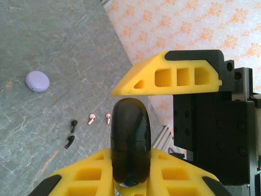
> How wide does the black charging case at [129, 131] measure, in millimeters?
19mm
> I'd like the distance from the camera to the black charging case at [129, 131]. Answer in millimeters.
72mm
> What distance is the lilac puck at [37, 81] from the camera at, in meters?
0.351m
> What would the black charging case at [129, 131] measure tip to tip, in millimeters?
43mm
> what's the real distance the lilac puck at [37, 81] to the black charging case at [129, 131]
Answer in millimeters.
348mm
